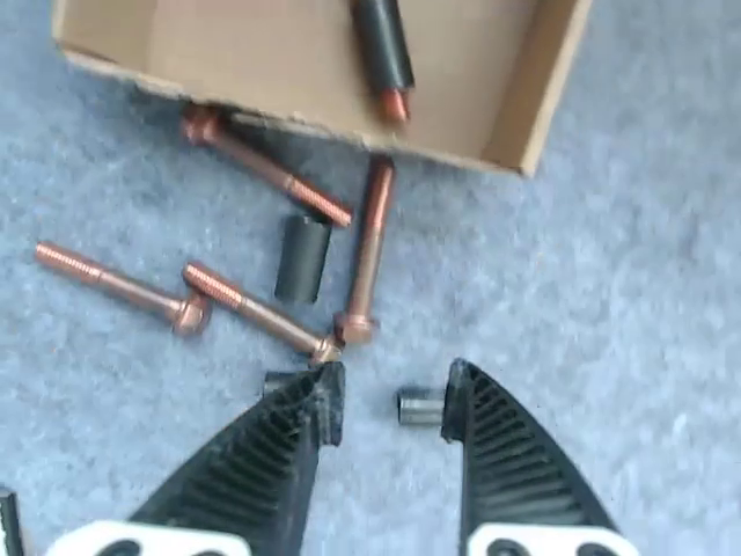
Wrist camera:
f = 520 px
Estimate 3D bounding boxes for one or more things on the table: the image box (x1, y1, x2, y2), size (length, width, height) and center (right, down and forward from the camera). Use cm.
1. copper bolt: [36, 242, 211, 336], [7.4, 1.5, 1.6], [-10.1, 0.3, 21.7] cm
2. copper bolt: [335, 156, 395, 343], [7.4, 1.5, 1.6], [-0.1, -1.2, 21.3] cm
3. copper bolt: [183, 262, 342, 364], [7.1, 1.3, 1.5], [-4.5, 1.4, 21.9] cm

